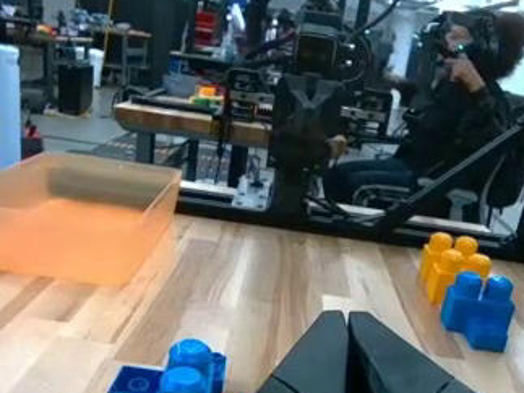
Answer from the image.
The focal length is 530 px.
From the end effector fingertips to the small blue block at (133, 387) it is 0.28 m.
